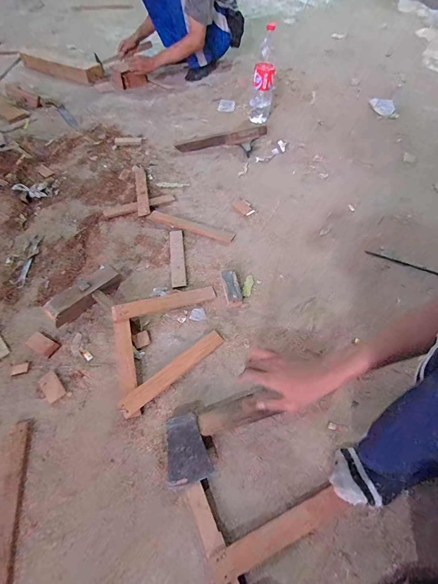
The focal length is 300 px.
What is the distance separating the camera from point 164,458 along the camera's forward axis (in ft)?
1.754

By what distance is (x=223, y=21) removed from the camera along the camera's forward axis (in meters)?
1.459

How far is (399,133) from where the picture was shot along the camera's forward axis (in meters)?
1.194

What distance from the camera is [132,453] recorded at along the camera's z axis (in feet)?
1.772

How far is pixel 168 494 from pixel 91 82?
1839mm

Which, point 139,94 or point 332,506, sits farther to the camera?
point 139,94

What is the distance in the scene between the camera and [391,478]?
0.459 meters

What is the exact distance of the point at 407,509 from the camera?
0.465 metres

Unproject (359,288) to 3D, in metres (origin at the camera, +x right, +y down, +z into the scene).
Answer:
(0.354, -0.008, 0.749)

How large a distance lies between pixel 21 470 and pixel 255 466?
0.411m

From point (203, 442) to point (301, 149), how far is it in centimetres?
109.1

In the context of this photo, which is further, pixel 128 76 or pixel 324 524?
pixel 128 76

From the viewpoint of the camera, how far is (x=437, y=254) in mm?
774

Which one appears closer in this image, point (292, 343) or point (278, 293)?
point (292, 343)

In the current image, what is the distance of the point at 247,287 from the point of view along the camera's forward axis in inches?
29.85

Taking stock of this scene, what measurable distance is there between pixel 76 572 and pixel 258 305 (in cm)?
57.3

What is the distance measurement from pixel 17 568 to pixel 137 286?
0.553m

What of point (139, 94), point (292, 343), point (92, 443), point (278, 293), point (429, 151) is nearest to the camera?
point (92, 443)

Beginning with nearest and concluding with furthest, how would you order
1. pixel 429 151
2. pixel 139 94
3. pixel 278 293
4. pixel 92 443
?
1. pixel 92 443
2. pixel 278 293
3. pixel 429 151
4. pixel 139 94

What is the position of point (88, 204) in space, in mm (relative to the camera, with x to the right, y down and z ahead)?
(-430, -289, 982)

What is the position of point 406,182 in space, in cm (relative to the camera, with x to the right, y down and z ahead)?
(63.0, -36.6, 99.9)

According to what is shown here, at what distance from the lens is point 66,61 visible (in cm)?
152.4

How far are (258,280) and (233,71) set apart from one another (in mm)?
1396
